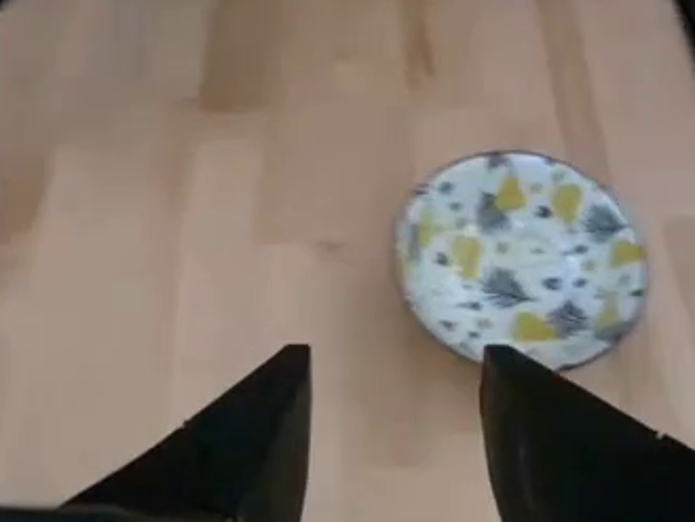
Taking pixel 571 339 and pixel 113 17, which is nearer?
pixel 571 339

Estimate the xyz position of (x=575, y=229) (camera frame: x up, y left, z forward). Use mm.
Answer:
(17, -122, 371)

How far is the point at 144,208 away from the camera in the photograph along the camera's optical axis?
1.406ft

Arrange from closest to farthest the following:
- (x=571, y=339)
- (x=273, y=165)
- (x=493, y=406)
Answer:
1. (x=493, y=406)
2. (x=571, y=339)
3. (x=273, y=165)

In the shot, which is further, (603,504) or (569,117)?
(569,117)

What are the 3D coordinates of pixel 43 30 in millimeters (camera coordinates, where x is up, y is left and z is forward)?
(172, 228, 501)

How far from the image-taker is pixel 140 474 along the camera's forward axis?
2.48 inches

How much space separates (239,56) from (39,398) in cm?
26.3

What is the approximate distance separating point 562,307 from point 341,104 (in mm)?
196

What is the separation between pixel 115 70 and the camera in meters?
0.479

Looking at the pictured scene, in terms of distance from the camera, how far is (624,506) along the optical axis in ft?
0.208

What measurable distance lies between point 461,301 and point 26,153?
0.303 metres

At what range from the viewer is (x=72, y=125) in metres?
0.460

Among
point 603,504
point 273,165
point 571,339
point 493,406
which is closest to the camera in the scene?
point 603,504

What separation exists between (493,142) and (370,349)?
15.8 cm

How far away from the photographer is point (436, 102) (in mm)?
454

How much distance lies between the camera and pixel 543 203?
377 mm

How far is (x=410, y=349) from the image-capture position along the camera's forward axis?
0.380m

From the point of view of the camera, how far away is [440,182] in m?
0.364

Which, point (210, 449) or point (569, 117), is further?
point (569, 117)

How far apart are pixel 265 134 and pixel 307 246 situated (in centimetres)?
8.8

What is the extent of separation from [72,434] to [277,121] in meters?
0.230

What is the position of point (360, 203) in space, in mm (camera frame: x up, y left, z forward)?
(35, -7, 422)
